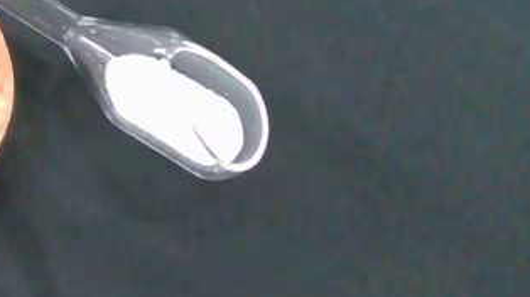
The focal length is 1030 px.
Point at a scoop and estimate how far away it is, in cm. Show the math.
Position in the image: (162, 86)
Opposite edges: (99, 103), (147, 25)
Size in the image = √((147 − 99)² + (103 − 25)²) = 92 px
Physical size ≈ 2.8 cm
Depth = focal length × physical size / size in the image = 1030 × 2.8 / 92 = 31.3 cm
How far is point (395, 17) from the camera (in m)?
0.390
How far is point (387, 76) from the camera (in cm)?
37.9
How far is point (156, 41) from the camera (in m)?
0.319
